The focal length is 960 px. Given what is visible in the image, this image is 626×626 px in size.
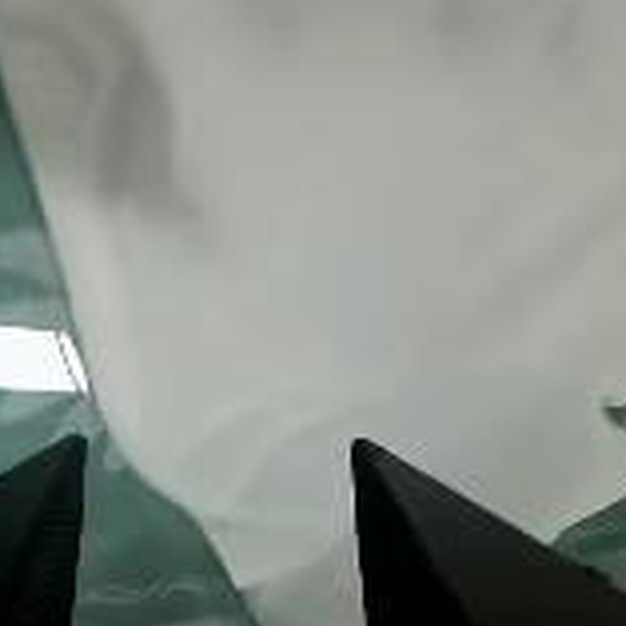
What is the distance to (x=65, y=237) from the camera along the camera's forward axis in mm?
216

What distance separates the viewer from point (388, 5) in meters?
0.240

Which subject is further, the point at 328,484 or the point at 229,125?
the point at 328,484

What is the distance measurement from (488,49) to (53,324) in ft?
0.461

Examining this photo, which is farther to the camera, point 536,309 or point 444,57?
point 536,309

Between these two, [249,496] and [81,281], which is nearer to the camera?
[81,281]

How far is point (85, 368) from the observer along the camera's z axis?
0.787ft

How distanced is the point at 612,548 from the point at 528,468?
15.2 cm

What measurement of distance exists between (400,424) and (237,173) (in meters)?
0.138

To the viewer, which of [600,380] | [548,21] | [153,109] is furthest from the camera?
[600,380]

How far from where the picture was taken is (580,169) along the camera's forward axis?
12.86 inches

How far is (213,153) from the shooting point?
0.754 ft

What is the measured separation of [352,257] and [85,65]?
0.107 metres

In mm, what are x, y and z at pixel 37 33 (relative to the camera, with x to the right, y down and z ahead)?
(-55, -56, 189)

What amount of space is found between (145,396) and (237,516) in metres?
0.074

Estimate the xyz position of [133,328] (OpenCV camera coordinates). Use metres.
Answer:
(-0.046, 0.004, 0.243)

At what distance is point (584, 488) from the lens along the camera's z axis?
47.2 cm

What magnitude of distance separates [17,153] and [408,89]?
0.110 metres

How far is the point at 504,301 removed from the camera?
0.341m

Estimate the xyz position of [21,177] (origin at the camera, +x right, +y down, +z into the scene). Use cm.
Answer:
(-6.2, -2.9, 20.2)

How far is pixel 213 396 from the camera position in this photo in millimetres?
274

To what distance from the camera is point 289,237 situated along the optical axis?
260 mm

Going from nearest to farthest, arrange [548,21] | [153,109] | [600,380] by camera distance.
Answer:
1. [153,109]
2. [548,21]
3. [600,380]
